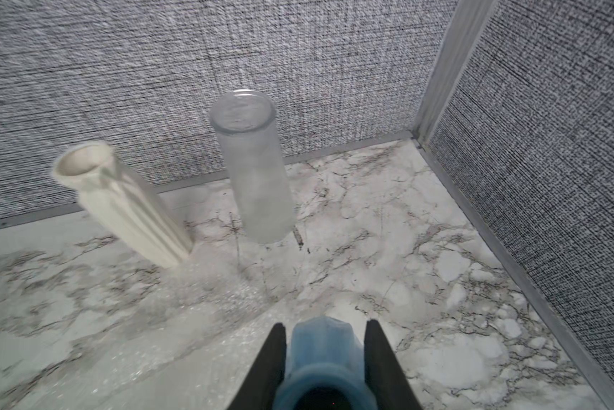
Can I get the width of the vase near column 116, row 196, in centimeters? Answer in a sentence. The breadth of the vase near column 116, row 196 is about 6.3 cm.
